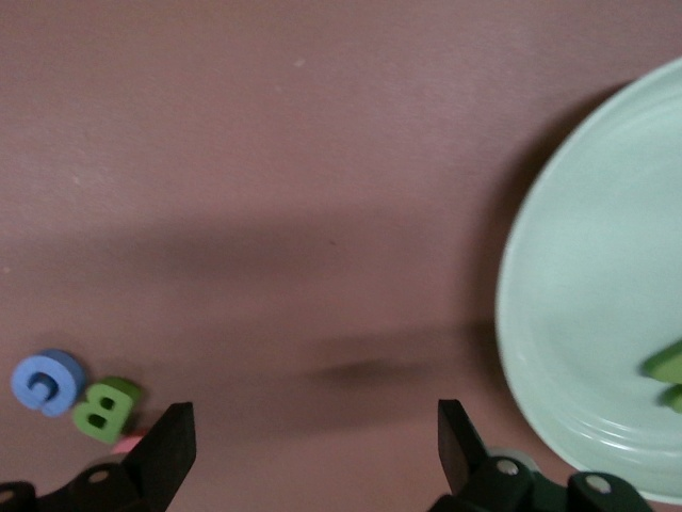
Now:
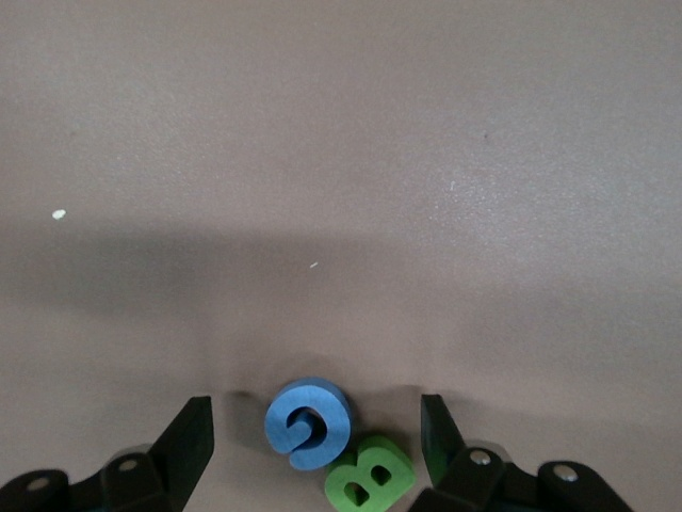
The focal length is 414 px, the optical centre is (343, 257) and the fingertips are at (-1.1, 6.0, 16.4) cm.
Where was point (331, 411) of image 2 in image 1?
[56, 371]
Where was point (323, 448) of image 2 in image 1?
[61, 397]
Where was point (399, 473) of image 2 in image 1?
[120, 399]
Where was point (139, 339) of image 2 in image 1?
out of view
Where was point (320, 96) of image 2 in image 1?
out of view
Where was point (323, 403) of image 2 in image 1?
[48, 367]
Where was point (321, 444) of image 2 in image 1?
[59, 395]
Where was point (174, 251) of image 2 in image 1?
out of view
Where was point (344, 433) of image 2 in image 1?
[70, 383]
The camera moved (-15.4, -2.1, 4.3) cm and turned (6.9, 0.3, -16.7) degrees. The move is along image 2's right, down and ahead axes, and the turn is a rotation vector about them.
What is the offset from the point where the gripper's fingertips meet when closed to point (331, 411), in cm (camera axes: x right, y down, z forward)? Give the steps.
In image 1: (56, 371)
Lens distortion: small
With the camera's turn undone = (56, 371) rotated by (-6.9, -0.3, 16.7) degrees = (16, 334)
Parallax in x = 16 - 331 = -315 px
Pixels from centre = 16 - 343 = -327 px
Depth = (focal length × move right - pixels from centre × move ahead) / parallax = (414 × (-15.4) - (-327) × 4.3) / (-315) = (-6375.6 - (-1406.1)) / (-315) = -4969.5 / (-315) = 15.8 cm
Right of the camera = (x - centre x) × depth / focal length = (331 - 343) × 15.8 / 414 = -0.5 cm
Down from the camera = (y - centre y) × depth / focal length = (411 - 257) × 15.8 / 414 = 5.9 cm
From the fingertips = (right, down, depth) - fingertips = (-0.5, 5.9, 15.8) - (-1.1, 6.0, 16.4) = (0.6, -0.1, -0.6) cm
If I closed now, would that point be between the fingertips? yes
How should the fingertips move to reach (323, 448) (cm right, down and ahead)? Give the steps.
In image 1: (61, 397)
Lens distortion: small
With the camera's turn undone = (61, 397) rotated by (-6.9, -0.3, 16.7) degrees = (10, 362)
Parallax in x = 10 - 323 = -313 px
Pixels from centre = 10 - 343 = -333 px
Depth = (focal length × move right - pixels from centre × move ahead) / parallax = (414 × (-15.4) - (-333) × 4.3) / (-313) = (-6375.6 - (-1431.9)) / (-313) = -4943.7 / (-313) = 15.8 cm
Right of the camera = (x - centre x) × depth / focal length = (323 - 343) × 15.8 / 414 = -0.8 cm
Down from the camera = (y - centre y) × depth / focal length = (448 - 257) × 15.8 / 414 = 7.3 cm
From the fingertips = (right, down, depth) - fingertips = (-0.8, 7.3, 15.8) - (-1.1, 6.0, 16.4) = (0.3, 1.3, -0.6) cm
If I closed now, would that point be between the fingertips? maybe
